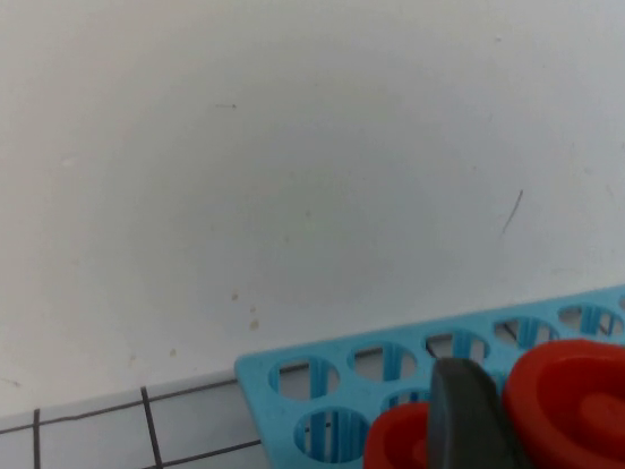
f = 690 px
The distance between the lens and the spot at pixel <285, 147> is 32 centimeters.
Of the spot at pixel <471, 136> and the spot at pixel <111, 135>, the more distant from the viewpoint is the spot at pixel <471, 136>.
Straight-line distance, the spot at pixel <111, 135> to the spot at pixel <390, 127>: 13 centimeters.
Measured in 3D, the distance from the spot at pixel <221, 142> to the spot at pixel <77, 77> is 7 centimeters.
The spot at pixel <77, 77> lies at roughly 27 centimeters from the camera.
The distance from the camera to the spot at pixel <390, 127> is 33 centimeters.
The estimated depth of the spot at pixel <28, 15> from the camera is 26 centimeters.
